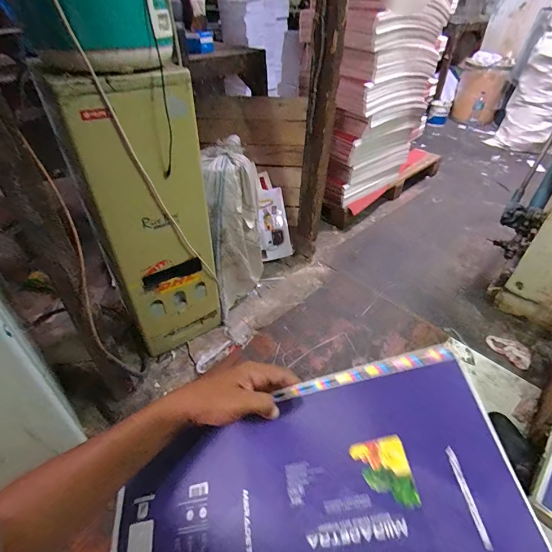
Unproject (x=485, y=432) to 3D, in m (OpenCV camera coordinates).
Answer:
(0.196, 0.146, 0.308)

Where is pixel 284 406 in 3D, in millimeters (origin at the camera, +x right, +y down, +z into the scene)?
(9, 151, 382)

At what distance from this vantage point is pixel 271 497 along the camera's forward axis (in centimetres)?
33.9

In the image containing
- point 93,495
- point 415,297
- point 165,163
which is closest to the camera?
point 93,495

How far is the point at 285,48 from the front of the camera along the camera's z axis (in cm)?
243.6

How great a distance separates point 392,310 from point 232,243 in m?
0.68

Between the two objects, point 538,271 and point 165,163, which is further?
point 538,271

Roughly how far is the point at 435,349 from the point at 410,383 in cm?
4.6

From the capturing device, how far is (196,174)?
869 millimetres

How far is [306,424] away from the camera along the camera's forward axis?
1.193 feet

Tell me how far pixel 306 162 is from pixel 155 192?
0.68m

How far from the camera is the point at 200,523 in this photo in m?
0.35

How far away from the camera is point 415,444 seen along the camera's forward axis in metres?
0.32

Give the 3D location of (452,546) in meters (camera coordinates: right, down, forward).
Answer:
(0.149, 0.228, 0.278)

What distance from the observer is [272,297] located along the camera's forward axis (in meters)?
1.34

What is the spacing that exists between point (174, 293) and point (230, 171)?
0.42 meters

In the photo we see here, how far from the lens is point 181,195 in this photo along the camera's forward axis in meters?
0.87

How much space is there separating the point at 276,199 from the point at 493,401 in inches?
43.59

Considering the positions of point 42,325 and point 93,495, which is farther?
point 42,325

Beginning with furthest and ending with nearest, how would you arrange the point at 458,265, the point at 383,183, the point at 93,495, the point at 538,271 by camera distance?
1. the point at 383,183
2. the point at 458,265
3. the point at 538,271
4. the point at 93,495

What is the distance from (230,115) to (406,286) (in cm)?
104.0

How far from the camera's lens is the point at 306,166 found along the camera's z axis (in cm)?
128.9

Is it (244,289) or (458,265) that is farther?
(458,265)
